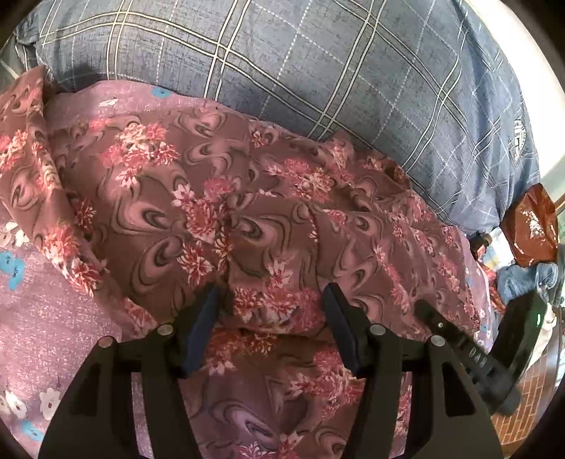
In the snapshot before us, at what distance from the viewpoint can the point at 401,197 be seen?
9.53 inches

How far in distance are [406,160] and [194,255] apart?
309 millimetres

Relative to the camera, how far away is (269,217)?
127mm

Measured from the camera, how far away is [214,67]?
0.176 m

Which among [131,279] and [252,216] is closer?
[131,279]

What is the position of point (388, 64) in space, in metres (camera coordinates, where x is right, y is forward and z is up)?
(0.133, 0.172, 0.199)

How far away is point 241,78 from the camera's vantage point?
0.190 m

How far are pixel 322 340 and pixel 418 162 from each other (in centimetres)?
29.7

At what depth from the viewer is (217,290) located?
0.102 meters

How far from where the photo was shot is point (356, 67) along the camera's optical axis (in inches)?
7.14

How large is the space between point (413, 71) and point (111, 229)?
0.336 m

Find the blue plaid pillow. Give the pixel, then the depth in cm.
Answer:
(318, 64), 18.1 cm

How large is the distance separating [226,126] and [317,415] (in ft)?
0.725

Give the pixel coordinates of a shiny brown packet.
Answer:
(530, 226)

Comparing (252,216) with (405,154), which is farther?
(405,154)

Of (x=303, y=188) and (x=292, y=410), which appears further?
(x=303, y=188)

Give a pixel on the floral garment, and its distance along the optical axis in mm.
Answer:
(219, 212), 127 mm

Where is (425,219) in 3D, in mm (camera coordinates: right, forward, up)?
(215, 259, 19)

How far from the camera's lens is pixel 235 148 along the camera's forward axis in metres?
0.161

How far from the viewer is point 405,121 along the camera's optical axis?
224 mm

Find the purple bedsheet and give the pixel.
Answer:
[42, 311]
